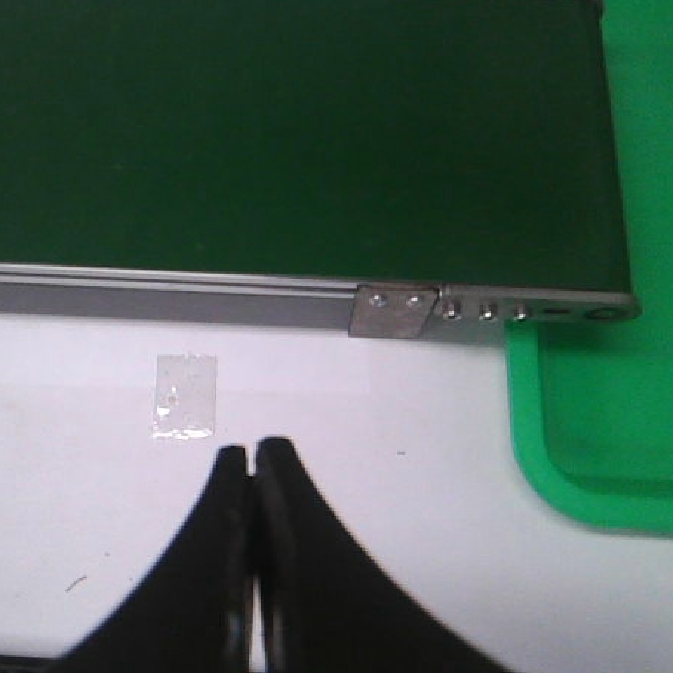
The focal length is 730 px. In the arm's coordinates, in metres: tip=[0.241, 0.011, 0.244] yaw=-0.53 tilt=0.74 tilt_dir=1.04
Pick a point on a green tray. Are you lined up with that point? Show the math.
Green tray: pixel (617, 405)
Going straight down, the gripper lands at: (269, 563)
Gap right in the image ≈ 0.167 m
Gap up in the image ≈ 0.068 m
Image right, in the arm's axes = (cos(yaw), sin(yaw)) = (cos(-0.53), sin(-0.53)) = (0.863, -0.506)
Image up, in the arm's axes = (-sin(yaw), cos(yaw)) = (0.506, 0.863)
Move = gap right × image right + gap up × image up = 0.167 × (0.863, -0.506) + 0.068 × (0.506, 0.863) = (0.179, -0.026) m
Target = tip + move = (0.241, 0.011) + (0.179, -0.026) = (0.420, -0.015) m
Length of the move = √(0.179² + (-0.026)²) = 0.181 m
Lined up (within 0.02 m)? 0.181 ≥ 0.02, so no
